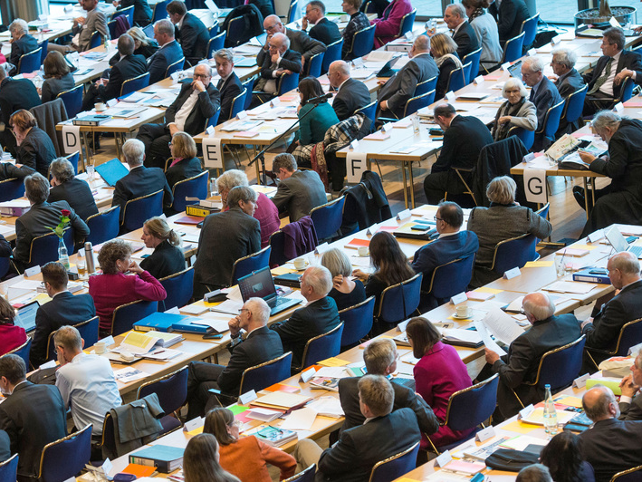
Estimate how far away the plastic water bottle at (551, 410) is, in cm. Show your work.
Edge pixels: (549, 384), (551, 437)
True span ≈ 27.2 cm
Span in pixels = √((551 − 549)² + (437 − 384)²) = 53 px
Focal length ≈ 2260 px
Distance = focal length × true span ÷ span in pixels = 2260 × 27.2 ÷ 53 = 1159.8 cm
